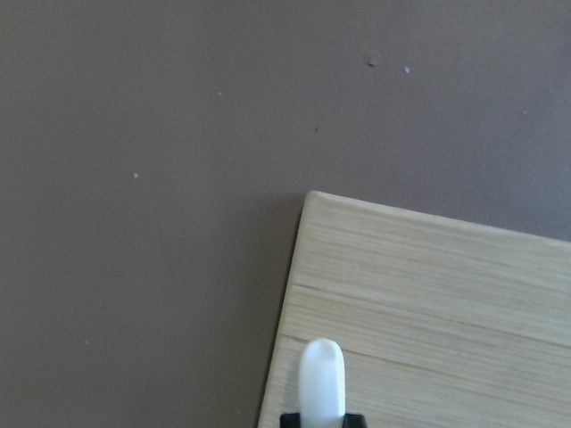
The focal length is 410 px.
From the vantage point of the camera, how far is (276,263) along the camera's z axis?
0.644 feet

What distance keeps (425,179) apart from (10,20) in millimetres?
222

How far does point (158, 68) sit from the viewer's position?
0.20 meters

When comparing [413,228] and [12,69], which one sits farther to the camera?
[12,69]

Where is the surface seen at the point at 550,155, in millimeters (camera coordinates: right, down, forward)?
(118, -26, 185)

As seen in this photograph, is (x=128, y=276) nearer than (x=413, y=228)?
No

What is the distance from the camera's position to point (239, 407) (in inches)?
7.81

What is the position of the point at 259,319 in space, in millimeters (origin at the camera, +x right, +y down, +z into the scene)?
(-13, 51, 197)

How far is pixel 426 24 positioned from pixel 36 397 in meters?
0.26

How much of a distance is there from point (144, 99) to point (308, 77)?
0.266ft

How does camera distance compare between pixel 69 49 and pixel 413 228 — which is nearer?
pixel 413 228

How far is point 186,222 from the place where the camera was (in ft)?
0.66

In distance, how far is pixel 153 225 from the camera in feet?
0.67

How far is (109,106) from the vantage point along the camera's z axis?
20.5 cm

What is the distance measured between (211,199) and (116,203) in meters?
0.05

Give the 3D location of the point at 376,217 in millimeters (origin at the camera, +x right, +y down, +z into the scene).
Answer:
(38, 2, 176)

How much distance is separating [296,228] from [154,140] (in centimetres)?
8.2

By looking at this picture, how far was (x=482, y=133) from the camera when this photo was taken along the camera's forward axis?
188 millimetres

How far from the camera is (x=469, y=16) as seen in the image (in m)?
0.19

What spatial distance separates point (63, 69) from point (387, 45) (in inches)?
6.28

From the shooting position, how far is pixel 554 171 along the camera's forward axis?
185 millimetres
